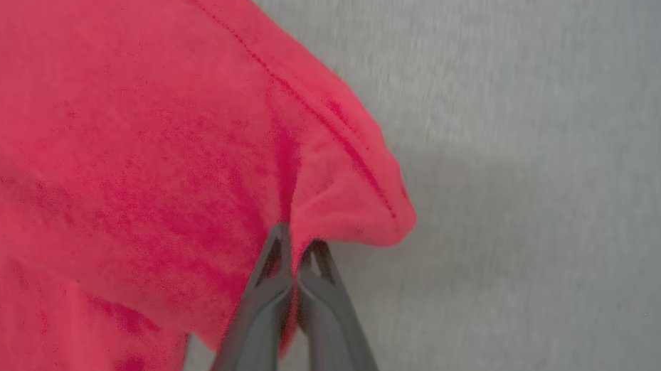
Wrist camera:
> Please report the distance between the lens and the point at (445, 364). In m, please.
0.164 m
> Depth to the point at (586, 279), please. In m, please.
0.186 m
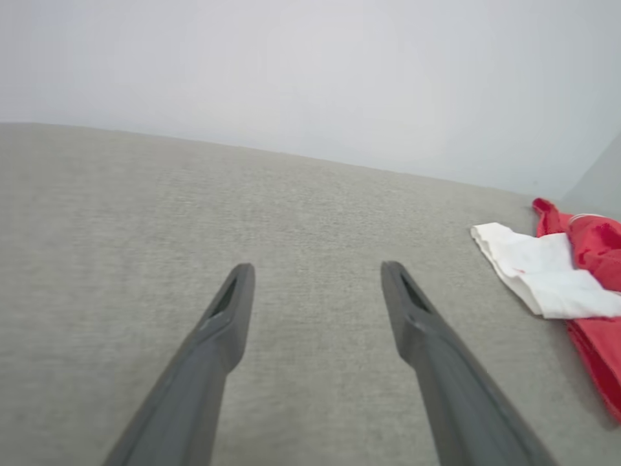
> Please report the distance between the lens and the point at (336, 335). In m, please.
0.184 m
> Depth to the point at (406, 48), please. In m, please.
0.406 m
